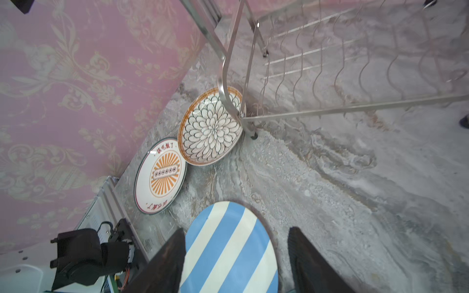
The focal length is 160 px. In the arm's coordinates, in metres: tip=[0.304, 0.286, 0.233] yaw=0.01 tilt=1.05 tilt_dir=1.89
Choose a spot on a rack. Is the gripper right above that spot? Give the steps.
Rack: at (373, 55)
Going straight down, the gripper lands at: (298, 238)
Error right in the image ≈ 0.193 m
Error up in the image ≈ 0.283 m
Image right, in the arm's axes = (cos(yaw), sin(yaw)) = (cos(0.01), sin(0.01)) = (1.000, 0.010)
Image up, in the arm's axes = (-sin(yaw), cos(yaw)) = (-0.010, 1.000)
Move = error right × image right + error up × image up = 0.193 × (1.000, 0.010) + 0.283 × (-0.010, 1.000) = (0.190, 0.285) m
Target = tip + move = (0.304, 0.286) + (0.190, 0.285) = (0.494, 0.571) m
Length of the move = √(0.190² + 0.285²) = 0.343 m
Lined up (within 0.02 m)? 0.343 ≥ 0.02, so no
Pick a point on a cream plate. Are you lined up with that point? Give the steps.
Cream plate: at (209, 133)
Going straight down, the gripper lands at: (298, 238)
Error right in the image ≈ -0.182 m
Error up in the image ≈ 0.232 m
Image right, in the arm's axes = (cos(yaw), sin(yaw)) = (cos(0.01), sin(0.01)) = (1.000, 0.010)
Image up, in the arm's axes = (-sin(yaw), cos(yaw)) = (-0.010, 1.000)
Move = error right × image right + error up × image up = -0.182 × (1.000, 0.010) + 0.232 × (-0.010, 1.000) = (-0.184, 0.230) m
Target = tip + move = (0.304, 0.286) + (-0.184, 0.230) = (0.120, 0.516) m
Length of the move = √((-0.184)² + 0.230²) = 0.295 m
Lined up (within 0.02 m)? 0.295 ≥ 0.02, so no
